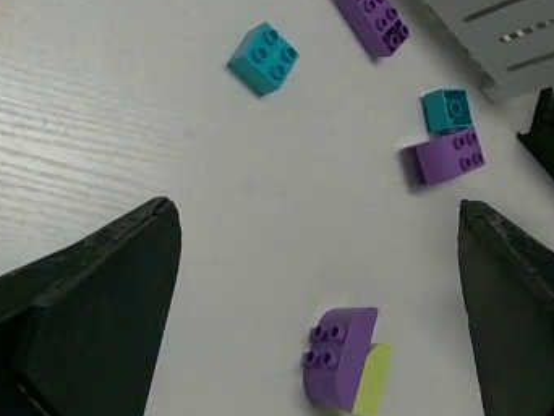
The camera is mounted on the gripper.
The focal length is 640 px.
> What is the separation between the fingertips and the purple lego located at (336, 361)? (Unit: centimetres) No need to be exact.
25
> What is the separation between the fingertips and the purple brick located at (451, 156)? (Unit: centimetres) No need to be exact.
33
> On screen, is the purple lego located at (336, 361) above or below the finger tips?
below
